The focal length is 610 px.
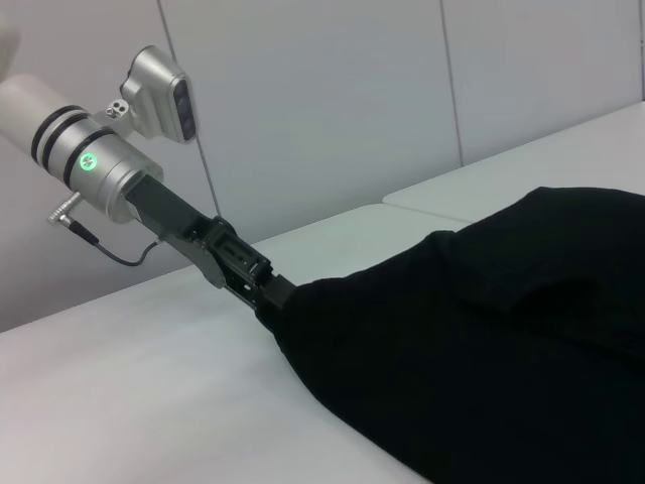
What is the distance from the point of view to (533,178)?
0.814 m

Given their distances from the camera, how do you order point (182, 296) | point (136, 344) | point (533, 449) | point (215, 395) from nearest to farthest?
1. point (533, 449)
2. point (215, 395)
3. point (136, 344)
4. point (182, 296)

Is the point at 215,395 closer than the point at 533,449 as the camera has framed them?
No

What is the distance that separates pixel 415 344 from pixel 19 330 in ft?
1.589

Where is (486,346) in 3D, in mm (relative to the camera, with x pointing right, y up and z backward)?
(110, -72, -429)

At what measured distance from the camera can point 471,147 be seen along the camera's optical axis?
3.289ft

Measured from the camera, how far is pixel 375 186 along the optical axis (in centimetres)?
95.0

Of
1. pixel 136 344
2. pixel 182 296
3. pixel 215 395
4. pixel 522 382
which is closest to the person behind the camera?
pixel 522 382

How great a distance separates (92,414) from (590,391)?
0.354 meters

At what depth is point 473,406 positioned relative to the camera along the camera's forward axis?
1.197 ft

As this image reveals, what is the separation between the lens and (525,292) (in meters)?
0.462

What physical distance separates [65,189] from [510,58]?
697 millimetres

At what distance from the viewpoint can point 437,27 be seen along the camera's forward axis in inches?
36.41

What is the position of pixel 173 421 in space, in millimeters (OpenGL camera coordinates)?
(-110, -127, -438)

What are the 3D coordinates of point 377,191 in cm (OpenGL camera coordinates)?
(7.6, 8.1, -95.3)

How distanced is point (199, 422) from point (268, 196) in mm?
497

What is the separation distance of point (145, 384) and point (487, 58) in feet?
2.426

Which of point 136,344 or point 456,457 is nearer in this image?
point 456,457

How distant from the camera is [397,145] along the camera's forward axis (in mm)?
948

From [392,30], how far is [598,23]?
0.391 metres

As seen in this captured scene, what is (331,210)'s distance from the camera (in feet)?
3.048

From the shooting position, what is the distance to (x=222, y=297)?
0.652 m

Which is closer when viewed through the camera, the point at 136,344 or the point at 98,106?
the point at 136,344
